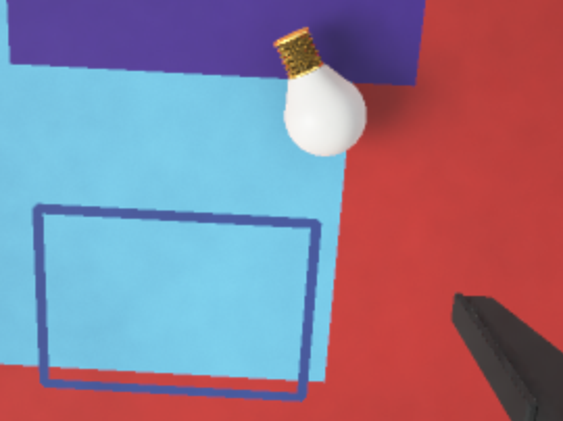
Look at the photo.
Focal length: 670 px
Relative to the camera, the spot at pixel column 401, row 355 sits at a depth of 25.1 centimetres.
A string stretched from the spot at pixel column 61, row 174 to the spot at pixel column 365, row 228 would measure 10.6 centimetres.
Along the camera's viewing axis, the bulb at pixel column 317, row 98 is 19.6 centimetres out.
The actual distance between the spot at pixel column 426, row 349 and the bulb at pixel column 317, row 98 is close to 10.8 centimetres.
